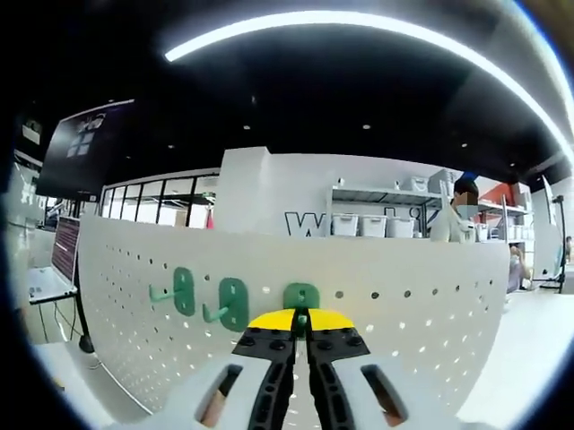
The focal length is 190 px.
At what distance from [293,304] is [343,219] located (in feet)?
6.676

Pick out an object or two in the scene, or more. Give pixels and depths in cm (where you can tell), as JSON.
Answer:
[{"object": "board", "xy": [404, 322], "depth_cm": 11.0}, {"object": "standing person", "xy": [462, 215]}, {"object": "laptop", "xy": [58, 255]}]

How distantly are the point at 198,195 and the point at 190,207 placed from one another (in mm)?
303

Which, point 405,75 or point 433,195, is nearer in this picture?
point 405,75

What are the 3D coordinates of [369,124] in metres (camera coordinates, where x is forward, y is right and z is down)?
(2.194, 0.981, -1.277)

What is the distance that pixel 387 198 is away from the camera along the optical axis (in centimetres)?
228.7

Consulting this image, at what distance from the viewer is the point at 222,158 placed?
2.897 m

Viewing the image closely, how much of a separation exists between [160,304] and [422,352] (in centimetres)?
24.3

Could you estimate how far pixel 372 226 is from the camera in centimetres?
198.6

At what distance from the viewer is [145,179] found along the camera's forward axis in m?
3.632

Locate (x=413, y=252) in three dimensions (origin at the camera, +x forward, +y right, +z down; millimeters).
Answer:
(117, 84, 24)

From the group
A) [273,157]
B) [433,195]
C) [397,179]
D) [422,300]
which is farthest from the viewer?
[273,157]

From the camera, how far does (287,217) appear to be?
2672mm

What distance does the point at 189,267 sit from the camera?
138 millimetres

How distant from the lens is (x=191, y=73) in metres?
1.464

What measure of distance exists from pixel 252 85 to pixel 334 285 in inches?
93.93

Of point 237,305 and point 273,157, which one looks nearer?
point 237,305

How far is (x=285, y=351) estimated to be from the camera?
6.2 cm
